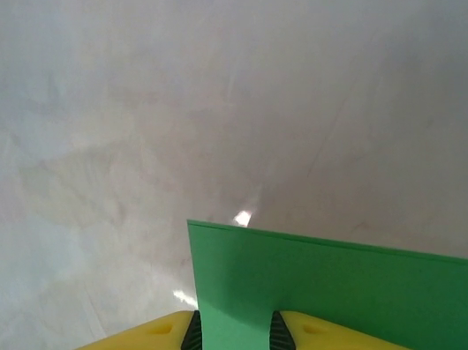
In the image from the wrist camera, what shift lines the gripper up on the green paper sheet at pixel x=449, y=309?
Go 4.2 cm to the right and 2.2 cm up.
